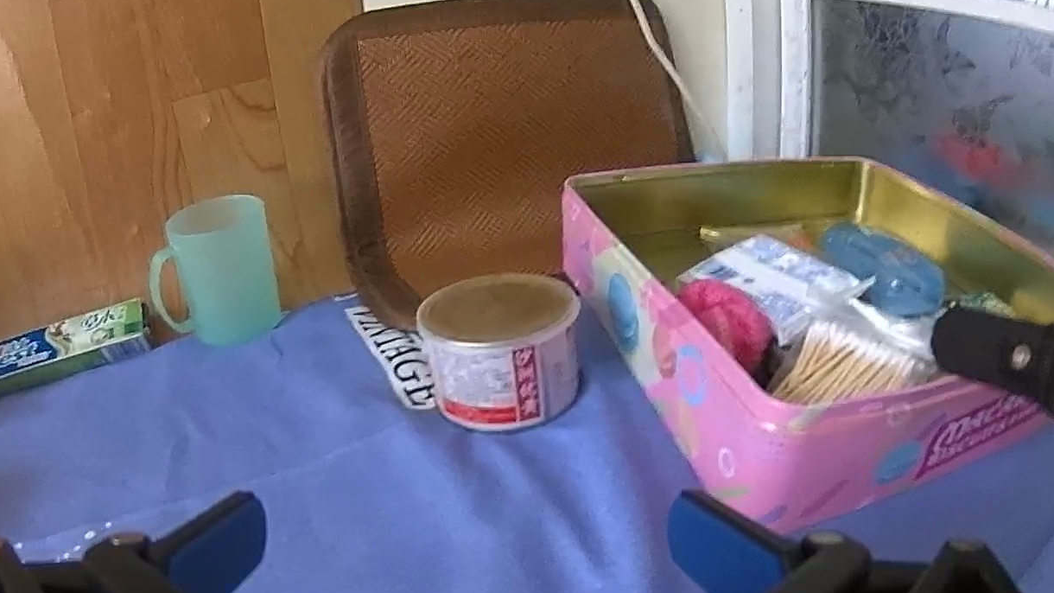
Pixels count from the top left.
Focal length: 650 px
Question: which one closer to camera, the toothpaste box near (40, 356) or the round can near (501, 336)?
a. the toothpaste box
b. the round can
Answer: b. the round can

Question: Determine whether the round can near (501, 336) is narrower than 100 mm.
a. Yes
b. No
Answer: a. Yes

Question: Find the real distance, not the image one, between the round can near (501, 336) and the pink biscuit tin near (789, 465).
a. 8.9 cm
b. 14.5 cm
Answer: b. 14.5 cm

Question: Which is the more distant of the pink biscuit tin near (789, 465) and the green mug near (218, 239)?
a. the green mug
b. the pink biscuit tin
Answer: a. the green mug

